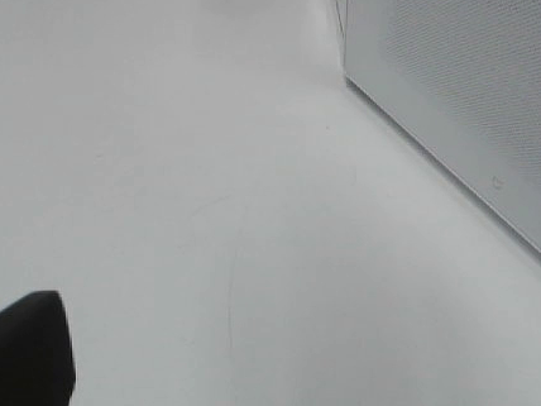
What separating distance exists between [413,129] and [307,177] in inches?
3.65

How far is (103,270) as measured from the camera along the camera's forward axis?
435 mm

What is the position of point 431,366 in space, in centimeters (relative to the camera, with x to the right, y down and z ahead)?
(9.6, 9.7, 37.6)

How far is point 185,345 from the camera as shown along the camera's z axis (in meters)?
0.396

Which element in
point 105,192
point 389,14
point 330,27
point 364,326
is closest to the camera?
point 364,326

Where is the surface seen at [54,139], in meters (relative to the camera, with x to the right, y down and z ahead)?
(-0.173, -0.052, 0.515)

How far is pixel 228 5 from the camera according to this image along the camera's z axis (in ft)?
2.024

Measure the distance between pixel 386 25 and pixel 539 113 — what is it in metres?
0.140

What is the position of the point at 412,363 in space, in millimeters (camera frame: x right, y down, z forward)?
(85, 96, 378)

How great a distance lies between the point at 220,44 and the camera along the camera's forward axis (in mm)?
578

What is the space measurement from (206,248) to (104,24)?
28.9cm

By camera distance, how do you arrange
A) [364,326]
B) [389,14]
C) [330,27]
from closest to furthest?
[364,326], [389,14], [330,27]

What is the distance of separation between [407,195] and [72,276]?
0.240 metres

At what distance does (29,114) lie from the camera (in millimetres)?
536

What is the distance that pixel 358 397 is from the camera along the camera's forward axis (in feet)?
1.209

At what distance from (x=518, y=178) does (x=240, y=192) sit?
7.75 inches

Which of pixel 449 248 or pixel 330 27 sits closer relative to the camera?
pixel 449 248

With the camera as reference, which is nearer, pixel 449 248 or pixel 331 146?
pixel 449 248

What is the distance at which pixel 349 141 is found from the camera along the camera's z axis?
49.4 centimetres

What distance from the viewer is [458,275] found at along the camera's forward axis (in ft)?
1.352

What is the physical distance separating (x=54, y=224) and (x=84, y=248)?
3.3 centimetres

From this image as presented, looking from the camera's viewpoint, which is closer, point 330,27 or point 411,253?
point 411,253

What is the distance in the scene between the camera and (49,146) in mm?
512
